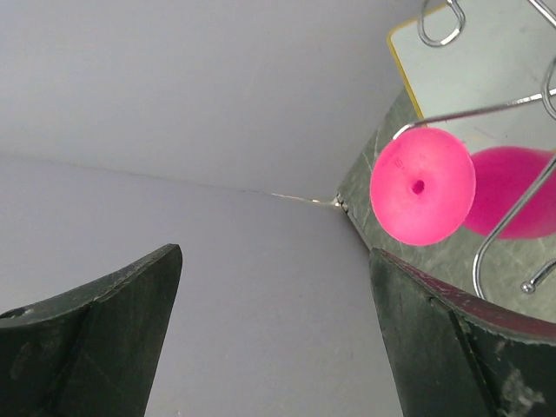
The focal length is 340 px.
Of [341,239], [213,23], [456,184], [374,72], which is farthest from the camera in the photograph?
[341,239]

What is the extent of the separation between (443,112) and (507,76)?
0.283 feet

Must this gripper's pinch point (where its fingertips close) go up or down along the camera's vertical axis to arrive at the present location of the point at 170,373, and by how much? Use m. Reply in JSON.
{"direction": "down", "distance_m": 0.168}

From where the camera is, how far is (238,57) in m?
0.556

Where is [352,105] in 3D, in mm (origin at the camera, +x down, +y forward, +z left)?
(-212, 683, -151)

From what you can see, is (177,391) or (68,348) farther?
(177,391)

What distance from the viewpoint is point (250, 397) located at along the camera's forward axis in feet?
1.329

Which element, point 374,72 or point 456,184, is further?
point 374,72

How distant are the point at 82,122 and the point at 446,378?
616 mm

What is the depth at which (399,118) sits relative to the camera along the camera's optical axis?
685 mm

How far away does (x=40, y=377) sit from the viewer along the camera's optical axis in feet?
0.208

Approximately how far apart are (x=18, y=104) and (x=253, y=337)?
0.489 metres

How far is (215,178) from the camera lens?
0.702m

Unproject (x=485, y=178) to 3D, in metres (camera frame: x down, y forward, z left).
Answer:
(-0.022, 0.232, -0.143)

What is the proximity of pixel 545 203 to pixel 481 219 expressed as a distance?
60 millimetres

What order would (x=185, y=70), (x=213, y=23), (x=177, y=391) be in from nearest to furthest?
(x=177, y=391) → (x=213, y=23) → (x=185, y=70)

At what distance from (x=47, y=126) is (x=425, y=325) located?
0.623m

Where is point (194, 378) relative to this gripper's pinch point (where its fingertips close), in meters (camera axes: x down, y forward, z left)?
(0.177, 0.246, 0.098)

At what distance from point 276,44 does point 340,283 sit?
1.422ft

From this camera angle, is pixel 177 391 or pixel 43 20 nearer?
pixel 177 391

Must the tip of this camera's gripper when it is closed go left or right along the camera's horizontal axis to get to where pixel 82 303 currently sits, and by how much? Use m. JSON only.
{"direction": "left", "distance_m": 0.049}

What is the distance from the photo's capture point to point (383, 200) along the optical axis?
23.8cm

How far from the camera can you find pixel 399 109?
68.9cm

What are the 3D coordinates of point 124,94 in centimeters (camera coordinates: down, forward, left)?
(-18.6, 54.0, 24.4)

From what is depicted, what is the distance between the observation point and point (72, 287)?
0.418 metres

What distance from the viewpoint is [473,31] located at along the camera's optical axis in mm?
477

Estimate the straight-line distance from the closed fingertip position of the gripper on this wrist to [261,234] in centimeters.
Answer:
50.2
